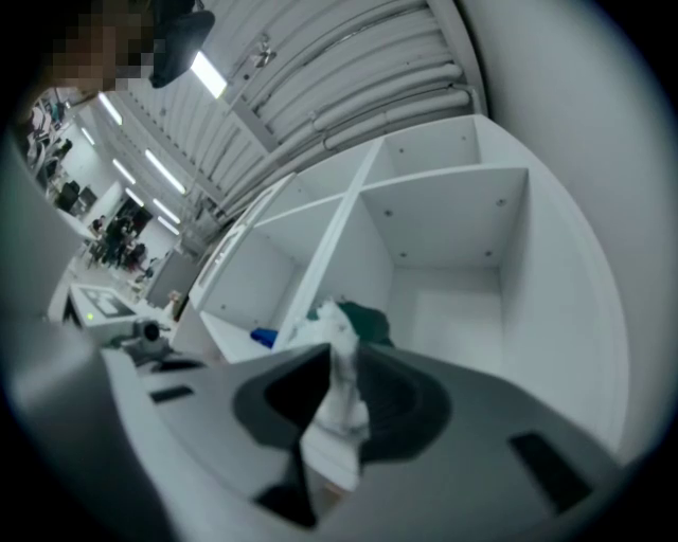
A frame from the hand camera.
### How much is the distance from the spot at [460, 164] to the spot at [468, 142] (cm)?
7.1 centimeters

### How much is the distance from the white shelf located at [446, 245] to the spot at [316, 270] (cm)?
25.7 centimeters

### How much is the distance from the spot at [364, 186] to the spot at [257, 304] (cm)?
49.4 centimeters

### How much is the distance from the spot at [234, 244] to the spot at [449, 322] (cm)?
60.5 centimeters

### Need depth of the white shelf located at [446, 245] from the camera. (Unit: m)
0.281 meters

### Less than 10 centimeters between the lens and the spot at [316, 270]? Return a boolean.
false

